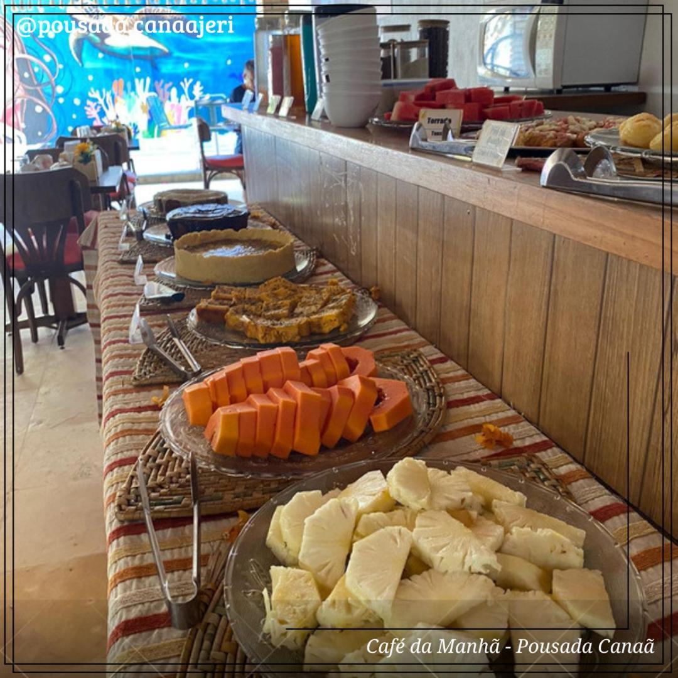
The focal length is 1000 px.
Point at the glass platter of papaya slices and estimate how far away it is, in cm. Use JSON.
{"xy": [296, 460], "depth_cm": 121.9}
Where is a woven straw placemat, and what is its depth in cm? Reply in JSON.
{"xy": [253, 489], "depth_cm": 120.5}
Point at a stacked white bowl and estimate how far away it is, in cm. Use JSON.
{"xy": [350, 67], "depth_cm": 186.4}
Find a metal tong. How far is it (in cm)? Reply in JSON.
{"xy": [191, 604], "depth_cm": 103.0}
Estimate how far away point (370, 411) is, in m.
1.277
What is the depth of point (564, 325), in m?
1.271
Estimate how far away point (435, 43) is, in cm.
237.4
